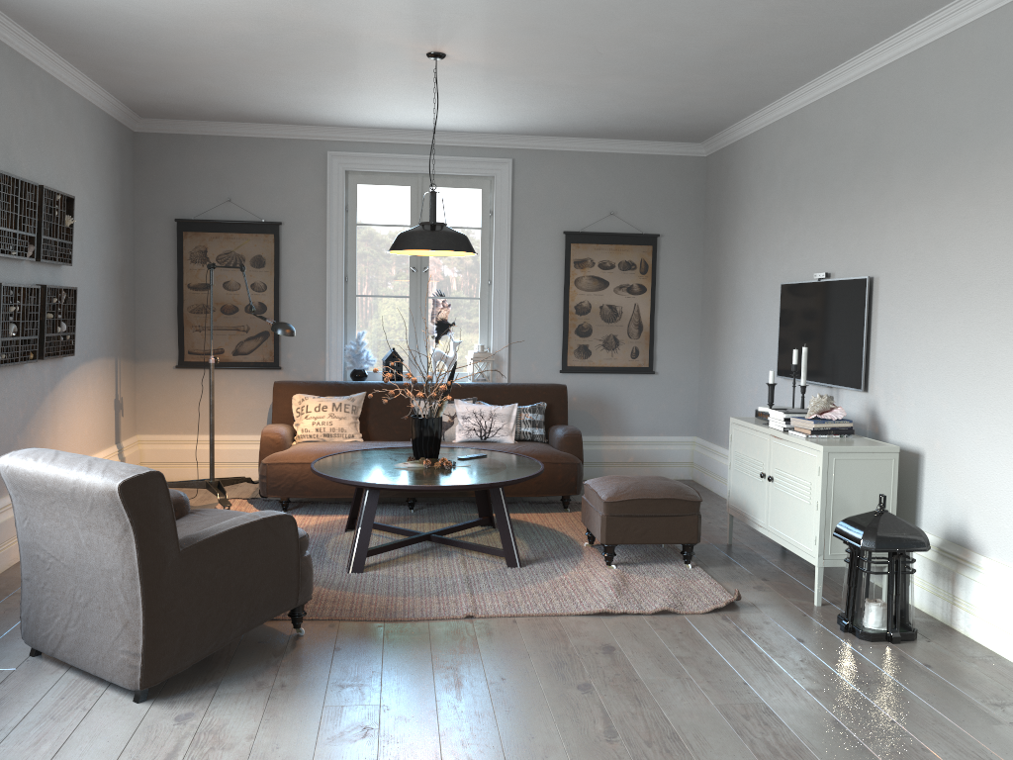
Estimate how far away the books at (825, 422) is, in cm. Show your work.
Endpoints: (791, 422), (852, 422)
Real size ≈ 30.9 cm
Apparent size = 852 − 791 = 61 px
Focal length ≈ 880 px
Distance from the camera = focal length × real size / apparent size = 880 × 30.9 / 61 = 445.8 cm
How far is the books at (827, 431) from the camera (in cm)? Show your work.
Endpoints: (794, 431), (854, 431)
Real size ≈ 30.2 cm
Apparent size = 854 − 794 = 60 px
Distance from the camera = focal length × real size / apparent size = 880 × 30.2 / 60 = 442.9 cm
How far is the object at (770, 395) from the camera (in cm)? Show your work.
Endpoints: (773, 370), (767, 418)
Real size ≈ 27.0 cm
Apparent size = √((773 − 767)² + (418 − 370)²) = 48 px
Distance from the camera = focal length × real size / apparent size = 880 × 27.0 / 48 = 495.0 cm
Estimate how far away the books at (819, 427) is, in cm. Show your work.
Endpoints: (792, 427), (853, 427)
Real size ≈ 30.5 cm
Apparent size = 853 − 792 = 61 px
Distance from the camera = focal length × real size / apparent size = 880 × 30.5 / 61 = 440.0 cm
